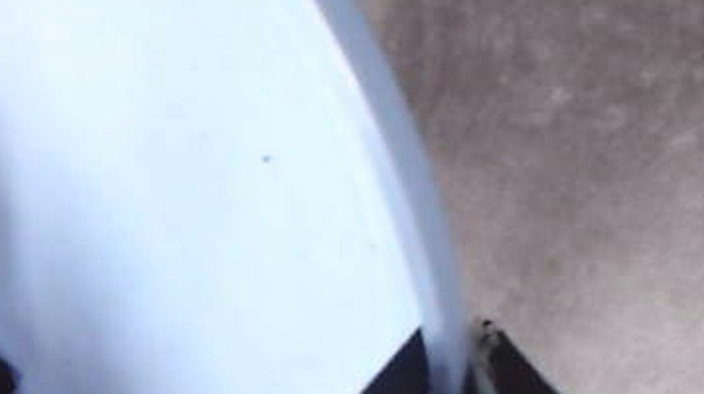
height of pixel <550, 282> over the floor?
around 0.0 cm
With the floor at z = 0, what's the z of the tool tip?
around 22.0 cm
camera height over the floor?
around 33.1 cm
